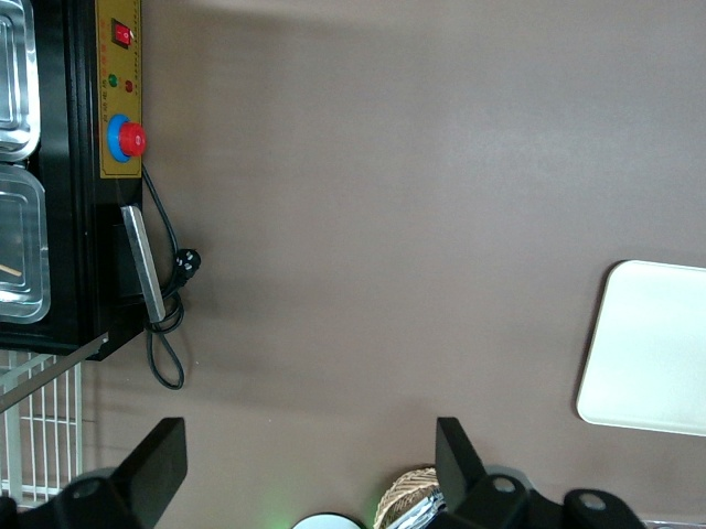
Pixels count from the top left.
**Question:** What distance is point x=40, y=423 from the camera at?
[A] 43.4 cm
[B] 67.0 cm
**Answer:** B

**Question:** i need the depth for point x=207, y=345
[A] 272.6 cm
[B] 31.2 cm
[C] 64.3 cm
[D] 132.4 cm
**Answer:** C

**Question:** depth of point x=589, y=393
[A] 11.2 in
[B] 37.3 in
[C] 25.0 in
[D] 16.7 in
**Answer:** C

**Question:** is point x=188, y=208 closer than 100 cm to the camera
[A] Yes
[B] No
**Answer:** A

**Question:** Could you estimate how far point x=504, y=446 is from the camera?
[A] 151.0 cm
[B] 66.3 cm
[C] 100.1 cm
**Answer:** B

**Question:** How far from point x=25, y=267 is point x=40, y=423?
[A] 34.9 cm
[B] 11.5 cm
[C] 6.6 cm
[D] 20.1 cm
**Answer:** A

